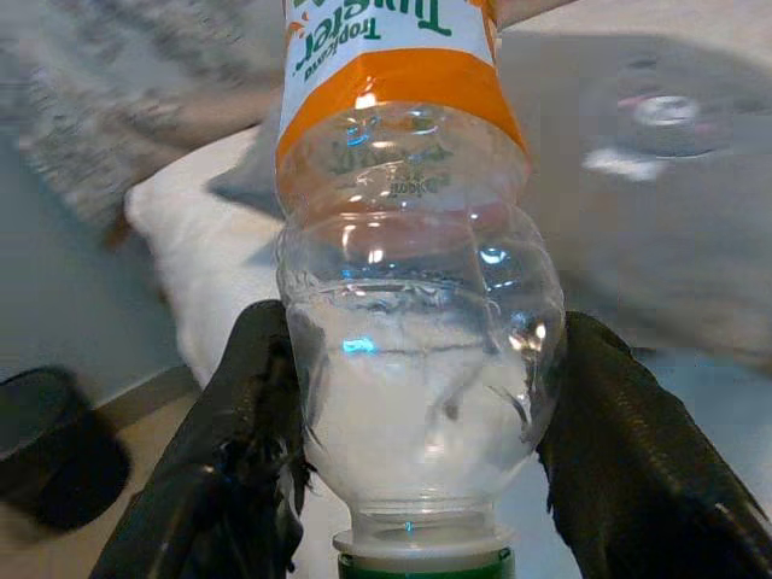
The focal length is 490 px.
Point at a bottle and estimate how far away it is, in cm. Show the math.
Location: (419, 286)
Edges: (280, 290), (559, 287)
Apparent span = √((559 − 280)² + (290 − 287)²) = 279 px
True span ≈ 4.6 cm
Distance = focal length × true span / apparent span = 490 × 4.6 / 279 = 8.1 cm
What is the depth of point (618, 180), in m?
0.218
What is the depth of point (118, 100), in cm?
76.1
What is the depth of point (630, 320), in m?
0.196
